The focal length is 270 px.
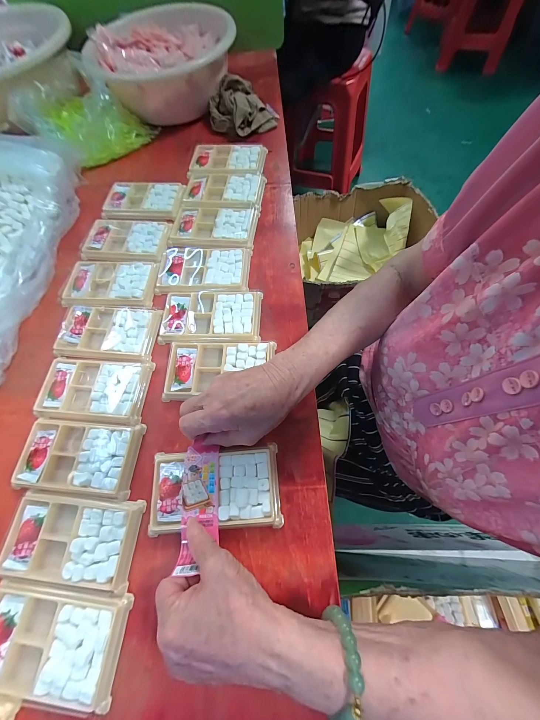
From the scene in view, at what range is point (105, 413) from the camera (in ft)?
1.043

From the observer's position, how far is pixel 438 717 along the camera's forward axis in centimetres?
16.1

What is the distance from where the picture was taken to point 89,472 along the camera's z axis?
29.4 cm

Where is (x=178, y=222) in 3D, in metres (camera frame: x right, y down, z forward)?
(-0.150, -0.226, 0.435)

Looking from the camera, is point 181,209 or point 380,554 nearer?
point 181,209

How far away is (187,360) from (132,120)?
50.3 centimetres

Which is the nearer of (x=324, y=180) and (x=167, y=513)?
(x=167, y=513)

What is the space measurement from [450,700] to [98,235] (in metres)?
0.626

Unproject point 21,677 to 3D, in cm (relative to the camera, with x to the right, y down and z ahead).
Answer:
(-22.1, 28.2, 23.5)

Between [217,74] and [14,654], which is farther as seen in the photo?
[217,74]

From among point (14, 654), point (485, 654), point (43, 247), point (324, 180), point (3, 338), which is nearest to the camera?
point (485, 654)

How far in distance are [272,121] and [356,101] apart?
87.0 cm

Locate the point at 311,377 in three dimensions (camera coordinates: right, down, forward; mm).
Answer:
(43, 18, 277)

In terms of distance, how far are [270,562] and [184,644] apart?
0.098 m

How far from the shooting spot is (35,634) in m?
0.247

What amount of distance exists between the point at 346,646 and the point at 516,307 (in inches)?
10.70

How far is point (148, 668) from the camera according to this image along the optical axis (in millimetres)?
238

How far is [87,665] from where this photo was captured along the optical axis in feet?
0.769

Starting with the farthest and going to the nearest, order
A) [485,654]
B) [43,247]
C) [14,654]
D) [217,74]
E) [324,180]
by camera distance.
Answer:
[324,180] → [217,74] → [43,247] → [14,654] → [485,654]

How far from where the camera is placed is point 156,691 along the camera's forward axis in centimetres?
23.2

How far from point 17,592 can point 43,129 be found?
2.201ft

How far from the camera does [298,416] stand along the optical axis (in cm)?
30.9

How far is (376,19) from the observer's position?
0.963 metres
